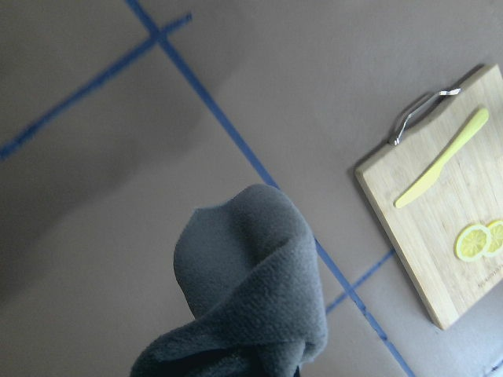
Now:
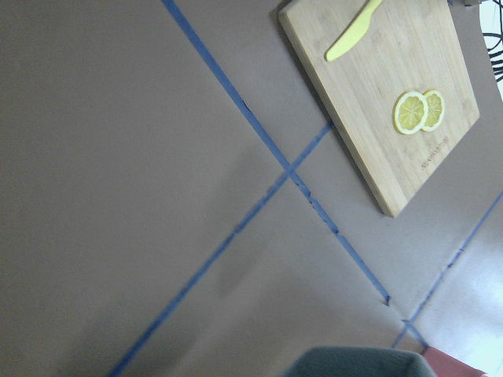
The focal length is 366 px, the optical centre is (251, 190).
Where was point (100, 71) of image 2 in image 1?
[182, 152]
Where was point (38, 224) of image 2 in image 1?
[98, 267]
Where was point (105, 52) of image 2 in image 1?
[191, 137]
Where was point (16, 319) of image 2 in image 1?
[63, 336]
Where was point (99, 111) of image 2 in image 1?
[172, 184]
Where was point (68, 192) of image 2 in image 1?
[129, 245]
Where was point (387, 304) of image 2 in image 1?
out of view
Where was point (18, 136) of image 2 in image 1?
[102, 195]
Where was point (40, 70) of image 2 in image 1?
[133, 144]
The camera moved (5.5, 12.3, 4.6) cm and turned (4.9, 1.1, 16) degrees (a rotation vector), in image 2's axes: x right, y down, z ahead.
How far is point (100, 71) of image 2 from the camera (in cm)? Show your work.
Match in image 1: (182, 152)
Lens distortion: small
With the camera's turn undone = (182, 152) rotated by (-4.9, -1.1, -16) degrees = (172, 204)
Parallax in y = 204 − 71 = 133 px
Pixels from centre = 204 − 190 = 14 px
Depth = (focal length × move down − pixels from centre × move ahead) / parallax = (366 × 12.3 − 14 × 4.6) / 133 = (4501.8 − 64.4) / 133 = 4437.4 / 133 = 33.4 cm
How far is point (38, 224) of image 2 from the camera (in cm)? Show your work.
Match in image 1: (98, 267)
Lens distortion: small
With the camera's turn undone = (98, 267) rotated by (-4.9, -1.1, -16) degrees = (118, 343)
Parallax in y = 343 − 224 = 119 px
Pixels from centre = 343 − 190 = 153 px
Depth = (focal length × move down − pixels from centre × move ahead) / parallax = (366 × 12.3 − 153 × 4.6) / 119 = (4501.8 − 703.8) / 119 = 3798 / 119 = 31.9 cm
